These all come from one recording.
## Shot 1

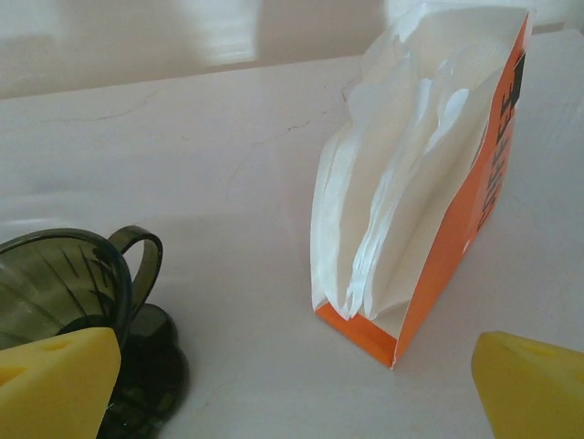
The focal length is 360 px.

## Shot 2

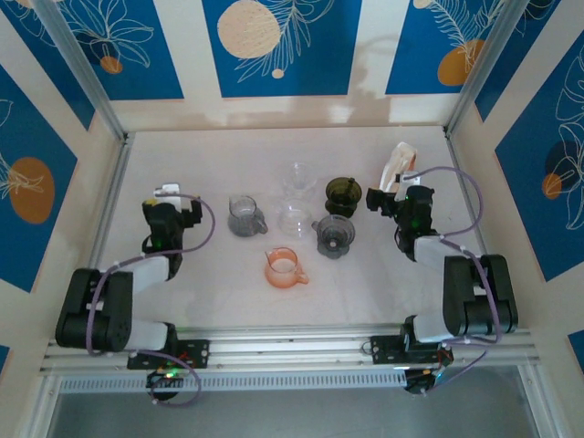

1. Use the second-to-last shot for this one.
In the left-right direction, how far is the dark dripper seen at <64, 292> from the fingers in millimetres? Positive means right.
-120
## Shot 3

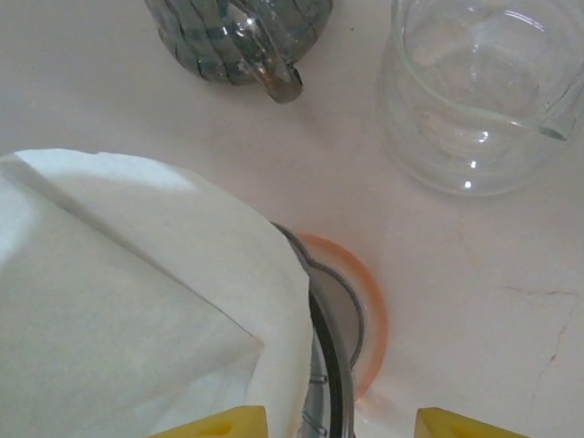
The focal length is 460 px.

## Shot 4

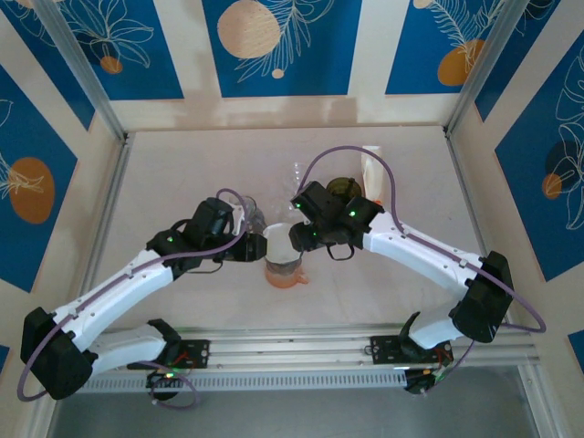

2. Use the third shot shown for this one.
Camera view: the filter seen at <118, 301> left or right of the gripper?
left
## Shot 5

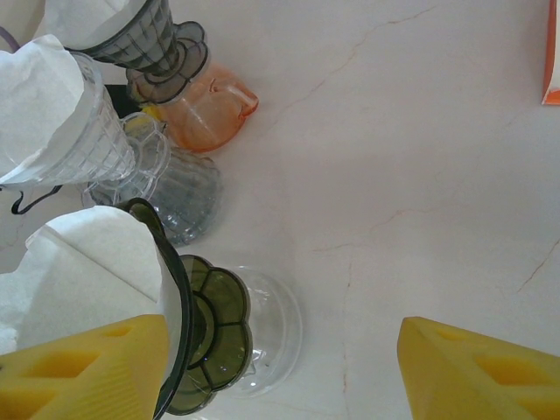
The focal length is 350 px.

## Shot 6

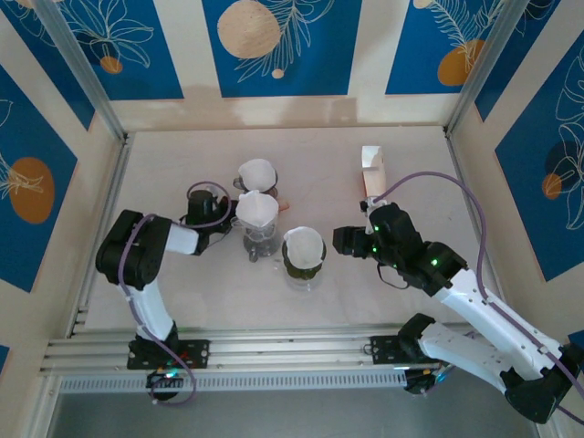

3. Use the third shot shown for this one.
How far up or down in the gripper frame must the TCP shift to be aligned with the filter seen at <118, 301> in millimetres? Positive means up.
+13
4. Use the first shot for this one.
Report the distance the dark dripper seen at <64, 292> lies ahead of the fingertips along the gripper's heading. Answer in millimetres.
79
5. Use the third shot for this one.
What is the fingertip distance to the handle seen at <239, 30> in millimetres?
170
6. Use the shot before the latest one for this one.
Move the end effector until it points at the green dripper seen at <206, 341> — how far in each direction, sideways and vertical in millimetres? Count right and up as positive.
(-47, -96)
